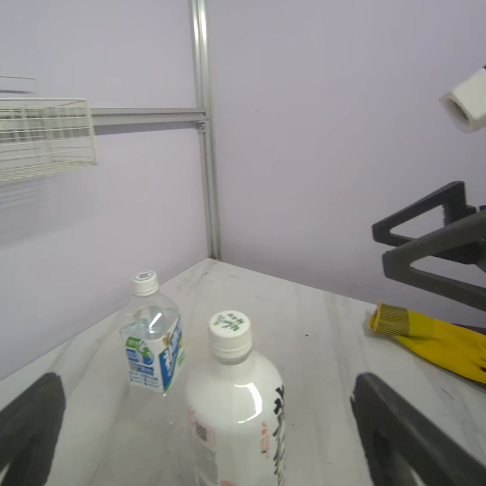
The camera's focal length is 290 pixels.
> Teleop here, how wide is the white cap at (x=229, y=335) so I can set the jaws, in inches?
Roughly 1.2 in
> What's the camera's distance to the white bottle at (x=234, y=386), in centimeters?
Roughly 20.0 cm
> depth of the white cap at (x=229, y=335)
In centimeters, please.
Roughly 19.7 cm
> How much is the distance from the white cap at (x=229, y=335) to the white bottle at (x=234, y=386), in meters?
Roughly 0.034 m
